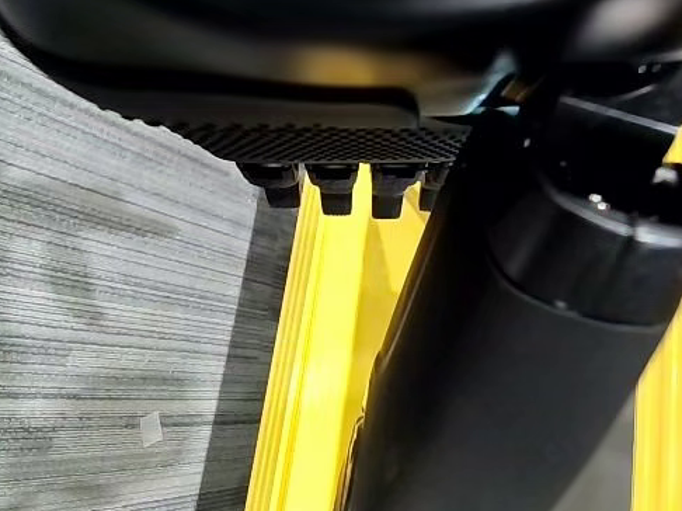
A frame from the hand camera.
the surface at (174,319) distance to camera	60 centimetres
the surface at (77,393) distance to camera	53 centimetres
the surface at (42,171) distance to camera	52 centimetres
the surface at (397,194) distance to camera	14 centimetres
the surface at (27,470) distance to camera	50 centimetres
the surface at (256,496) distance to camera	49 centimetres
